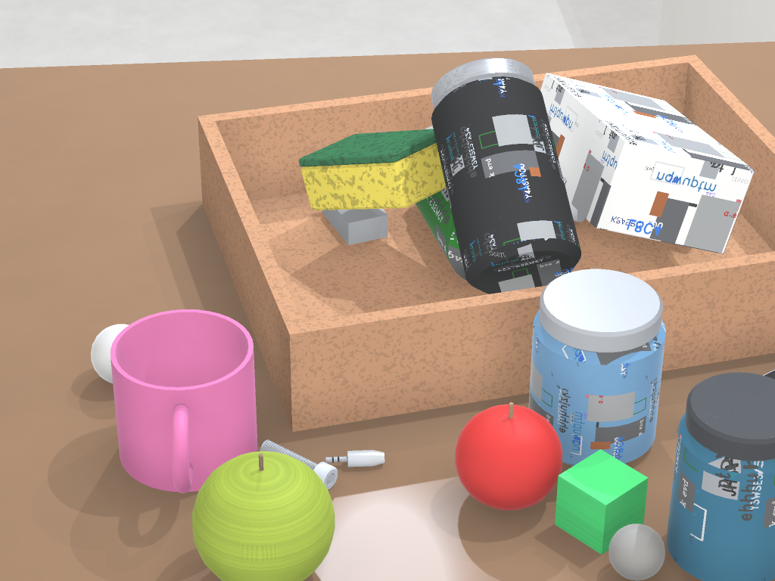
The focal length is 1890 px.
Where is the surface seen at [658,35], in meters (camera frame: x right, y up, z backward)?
(0.478, 0.451, -3.335)

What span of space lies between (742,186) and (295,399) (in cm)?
34.5

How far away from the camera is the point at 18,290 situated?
1.341 m

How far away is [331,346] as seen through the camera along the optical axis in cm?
117.5

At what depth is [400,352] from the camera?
46.95 inches

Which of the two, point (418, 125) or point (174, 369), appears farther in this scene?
point (418, 125)

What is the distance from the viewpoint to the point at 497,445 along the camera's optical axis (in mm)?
1104

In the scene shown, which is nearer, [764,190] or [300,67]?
[764,190]

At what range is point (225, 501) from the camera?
40.86 inches

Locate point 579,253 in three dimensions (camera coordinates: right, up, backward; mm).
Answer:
(126, 25, -1239)

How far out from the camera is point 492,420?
1.117 meters

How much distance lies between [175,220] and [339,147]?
150mm

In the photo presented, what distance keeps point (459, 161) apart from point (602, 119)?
11.7 cm

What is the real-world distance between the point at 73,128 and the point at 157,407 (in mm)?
490

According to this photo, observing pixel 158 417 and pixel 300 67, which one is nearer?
pixel 158 417

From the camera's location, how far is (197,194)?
145.6 cm

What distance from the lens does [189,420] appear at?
1.122m
